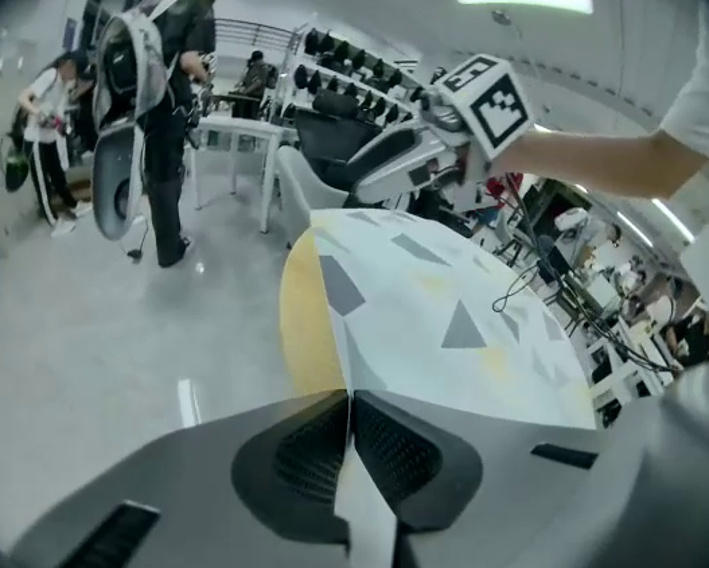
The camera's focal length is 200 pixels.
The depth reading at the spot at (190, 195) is 1.61 m.
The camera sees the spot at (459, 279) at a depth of 0.33 m.
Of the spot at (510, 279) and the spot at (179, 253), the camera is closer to the spot at (510, 279).
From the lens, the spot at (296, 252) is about 0.25 m away.
